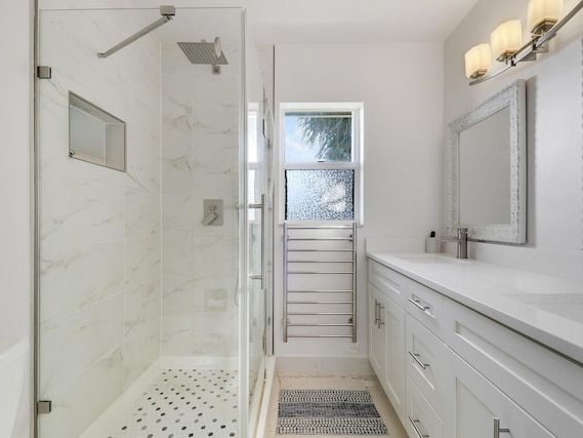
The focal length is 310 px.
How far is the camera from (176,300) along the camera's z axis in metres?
1.55

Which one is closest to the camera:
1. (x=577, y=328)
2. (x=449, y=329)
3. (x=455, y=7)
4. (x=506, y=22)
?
(x=577, y=328)

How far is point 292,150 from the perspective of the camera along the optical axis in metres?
2.49

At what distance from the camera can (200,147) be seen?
1.48m

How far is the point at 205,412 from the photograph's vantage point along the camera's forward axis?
1377 mm

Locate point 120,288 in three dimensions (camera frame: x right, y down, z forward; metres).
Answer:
(-0.86, 0.35, 1.54)

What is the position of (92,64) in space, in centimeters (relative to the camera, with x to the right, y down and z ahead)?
(-92, -72, 143)

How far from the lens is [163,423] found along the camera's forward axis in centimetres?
137

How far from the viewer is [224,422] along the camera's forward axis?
1338 millimetres

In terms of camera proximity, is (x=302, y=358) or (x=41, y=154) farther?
(x=302, y=358)

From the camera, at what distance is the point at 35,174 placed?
4.04 feet

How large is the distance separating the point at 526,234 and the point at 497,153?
0.48m

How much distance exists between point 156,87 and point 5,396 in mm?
1310

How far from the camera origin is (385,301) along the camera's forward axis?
1877 millimetres

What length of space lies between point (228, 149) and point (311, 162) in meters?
1.21

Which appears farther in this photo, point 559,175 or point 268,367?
point 268,367

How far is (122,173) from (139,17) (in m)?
0.70

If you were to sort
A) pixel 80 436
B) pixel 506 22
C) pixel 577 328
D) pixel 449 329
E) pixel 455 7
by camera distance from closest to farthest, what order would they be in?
pixel 577 328, pixel 449 329, pixel 80 436, pixel 506 22, pixel 455 7

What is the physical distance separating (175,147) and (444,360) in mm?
1459

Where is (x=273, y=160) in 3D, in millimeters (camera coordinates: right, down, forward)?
(-137, -432, 2288)

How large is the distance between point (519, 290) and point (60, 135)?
1860mm

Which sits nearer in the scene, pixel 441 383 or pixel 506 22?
pixel 441 383

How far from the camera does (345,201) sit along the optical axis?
2.49m
